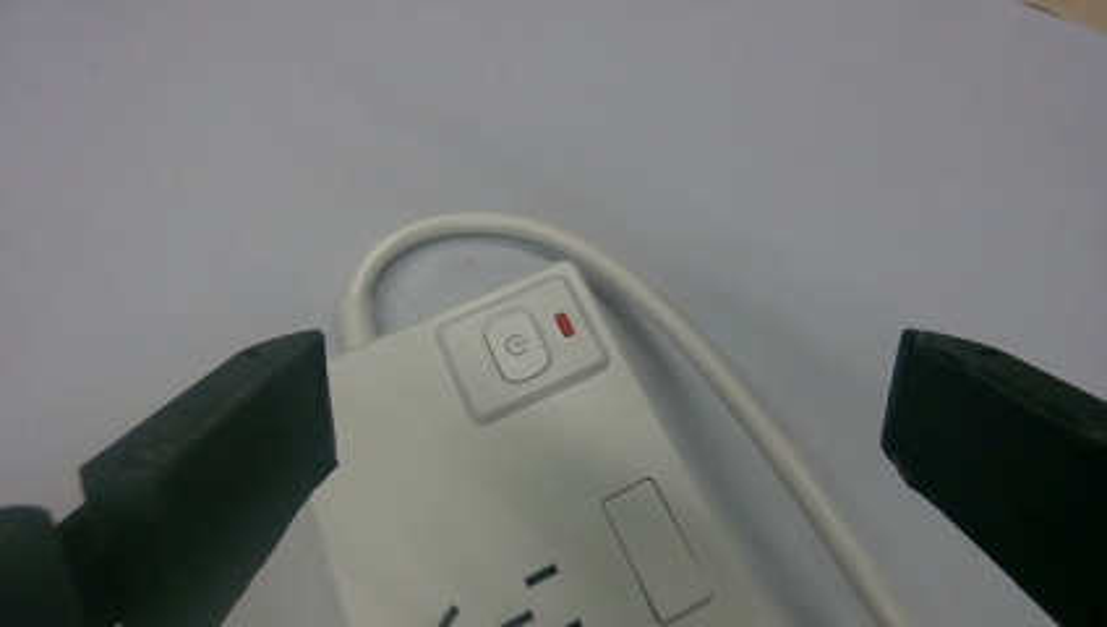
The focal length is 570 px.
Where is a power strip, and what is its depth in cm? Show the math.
Position in the image: (513, 510)
Endpoints: (338, 580), (666, 443)
Apparent size = sqrt((666 - 338)**2 + (580 - 443)**2) = 355 px
Physical size ~ 8.1 cm
Depth = focal length * physical size / apparent size = 570 * 8.1 / 355 = 13.0 cm
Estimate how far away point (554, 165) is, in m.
0.20
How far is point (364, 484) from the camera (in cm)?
13.4
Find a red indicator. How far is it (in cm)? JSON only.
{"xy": [562, 317], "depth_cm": 14.5}
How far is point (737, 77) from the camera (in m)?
0.21
